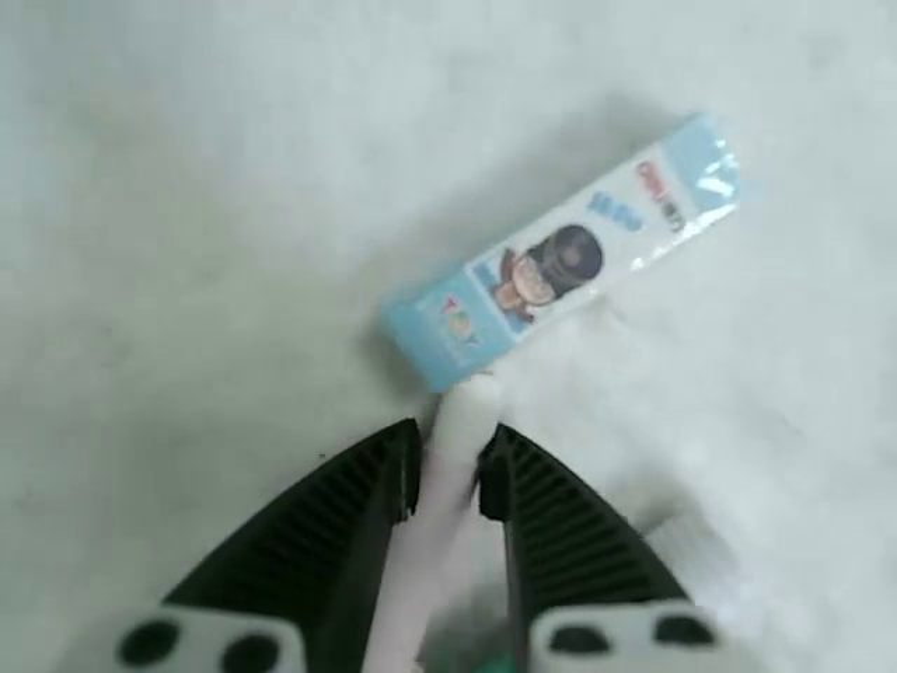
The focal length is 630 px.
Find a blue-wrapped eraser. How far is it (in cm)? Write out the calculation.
Position in the image: (453, 323)
Opposite edges: (404, 352), (732, 154)
Apparent size = sqrt((732 - 404)^2 + (352 - 154)^2) = 383 px
Real size: about 7.7 cm
Depth = focal length * real size / apparent size = 630 * 7.7 / 383 = 12.7 cm
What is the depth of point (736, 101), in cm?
13.0
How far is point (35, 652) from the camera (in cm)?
16.6
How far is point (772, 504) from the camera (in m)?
0.149
